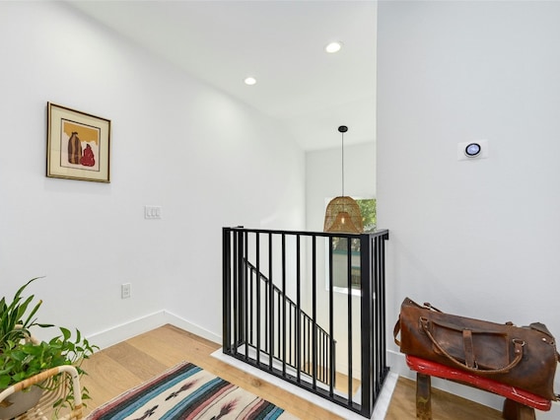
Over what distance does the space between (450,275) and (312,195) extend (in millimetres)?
3705

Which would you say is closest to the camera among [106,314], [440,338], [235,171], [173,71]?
[440,338]

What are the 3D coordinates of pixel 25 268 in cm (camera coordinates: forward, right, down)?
(171, -166, 38)

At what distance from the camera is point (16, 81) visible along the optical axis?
1648mm

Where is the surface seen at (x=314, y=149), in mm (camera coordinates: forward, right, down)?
(5159, 653, -1177)

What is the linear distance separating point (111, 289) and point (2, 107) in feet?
4.67

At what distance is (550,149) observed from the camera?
1341mm

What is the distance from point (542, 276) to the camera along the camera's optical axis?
4.50 feet

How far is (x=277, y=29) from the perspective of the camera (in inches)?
84.9

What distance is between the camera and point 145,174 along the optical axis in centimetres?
237

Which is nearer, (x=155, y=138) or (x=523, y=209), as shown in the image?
(x=523, y=209)

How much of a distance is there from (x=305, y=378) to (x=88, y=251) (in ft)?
6.32

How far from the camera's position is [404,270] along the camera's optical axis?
1735mm

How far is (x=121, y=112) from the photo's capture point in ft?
7.23

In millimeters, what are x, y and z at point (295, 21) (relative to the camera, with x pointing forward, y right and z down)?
(2078, 117, -1476)

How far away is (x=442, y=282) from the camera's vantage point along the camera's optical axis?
1.62 meters

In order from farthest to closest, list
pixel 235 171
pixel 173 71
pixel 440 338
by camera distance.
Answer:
pixel 235 171
pixel 173 71
pixel 440 338

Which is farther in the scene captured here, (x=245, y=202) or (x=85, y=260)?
(x=245, y=202)

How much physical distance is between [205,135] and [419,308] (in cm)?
259

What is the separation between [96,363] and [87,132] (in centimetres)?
168

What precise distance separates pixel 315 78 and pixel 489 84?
1.80m

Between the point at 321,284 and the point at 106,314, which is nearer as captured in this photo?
the point at 106,314

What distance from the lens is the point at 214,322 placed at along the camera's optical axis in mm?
3067
